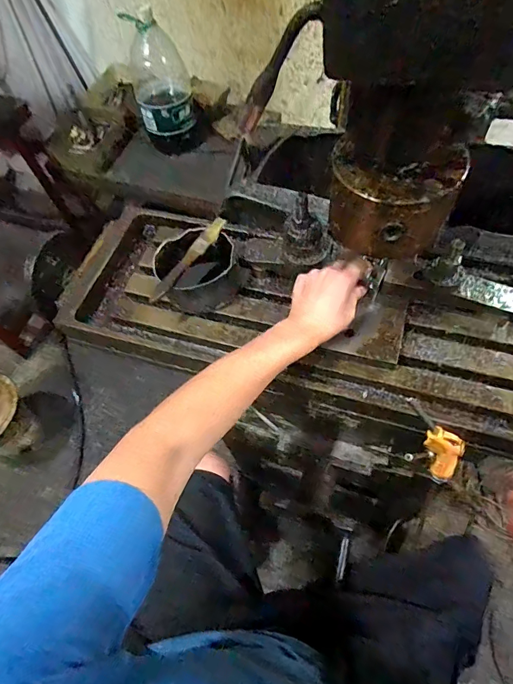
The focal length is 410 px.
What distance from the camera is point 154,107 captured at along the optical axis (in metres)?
1.371

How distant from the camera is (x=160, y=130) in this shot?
55.10 inches

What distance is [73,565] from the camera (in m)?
0.237

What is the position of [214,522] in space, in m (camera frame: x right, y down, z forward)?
(-0.068, 0.296, 0.642)

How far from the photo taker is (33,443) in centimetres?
142.5

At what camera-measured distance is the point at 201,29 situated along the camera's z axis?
1559 millimetres

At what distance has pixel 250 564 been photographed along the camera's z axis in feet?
2.024

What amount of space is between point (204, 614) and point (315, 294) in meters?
0.467

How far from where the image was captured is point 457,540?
622mm

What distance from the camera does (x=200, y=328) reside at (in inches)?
22.47

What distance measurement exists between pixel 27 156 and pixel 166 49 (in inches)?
23.60

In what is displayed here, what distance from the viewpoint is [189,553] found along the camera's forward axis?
23.65 inches

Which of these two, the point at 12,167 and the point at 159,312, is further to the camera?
the point at 12,167

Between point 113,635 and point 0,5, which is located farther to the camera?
point 0,5

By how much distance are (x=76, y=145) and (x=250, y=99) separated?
1.368 metres

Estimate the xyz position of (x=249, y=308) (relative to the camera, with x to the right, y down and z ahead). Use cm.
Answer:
(-0.9, -4.5, 57.8)

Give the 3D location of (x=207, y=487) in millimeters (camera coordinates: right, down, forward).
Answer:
(-82, 248, 669)

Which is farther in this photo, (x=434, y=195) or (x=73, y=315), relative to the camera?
(x=73, y=315)

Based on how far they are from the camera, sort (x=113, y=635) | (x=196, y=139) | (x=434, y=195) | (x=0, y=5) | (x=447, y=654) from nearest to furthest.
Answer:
(x=113, y=635), (x=434, y=195), (x=447, y=654), (x=196, y=139), (x=0, y=5)

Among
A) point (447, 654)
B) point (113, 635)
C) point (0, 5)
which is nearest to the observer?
point (113, 635)

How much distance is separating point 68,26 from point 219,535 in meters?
2.016

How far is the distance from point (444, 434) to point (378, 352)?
0.401ft

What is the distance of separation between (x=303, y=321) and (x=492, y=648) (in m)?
1.191
